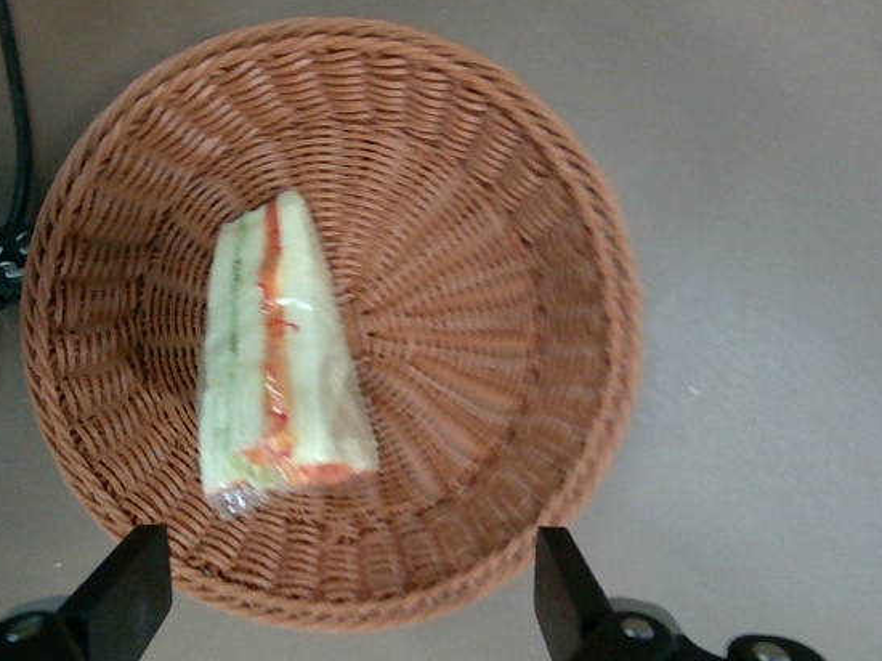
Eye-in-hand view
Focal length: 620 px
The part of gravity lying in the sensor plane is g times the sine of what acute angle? 7 degrees
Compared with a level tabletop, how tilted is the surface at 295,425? 37 degrees
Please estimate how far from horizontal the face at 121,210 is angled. 60 degrees
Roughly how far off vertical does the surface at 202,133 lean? 29 degrees
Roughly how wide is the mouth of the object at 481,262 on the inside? 273 mm
